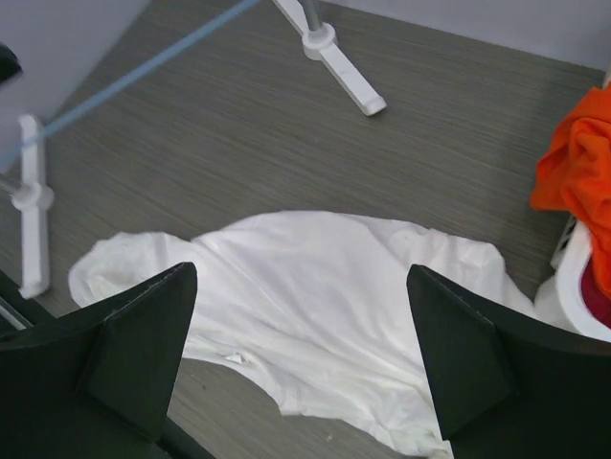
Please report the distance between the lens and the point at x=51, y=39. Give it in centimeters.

Approx. 69.3 centimeters

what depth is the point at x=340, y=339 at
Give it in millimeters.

Approx. 448 millimeters

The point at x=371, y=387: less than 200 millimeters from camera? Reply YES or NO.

NO

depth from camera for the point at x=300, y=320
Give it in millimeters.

Approx. 467 millimeters

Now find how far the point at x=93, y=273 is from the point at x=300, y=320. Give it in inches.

Approx. 12.1 inches

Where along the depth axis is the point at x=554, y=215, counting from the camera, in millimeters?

Approx. 466 millimeters

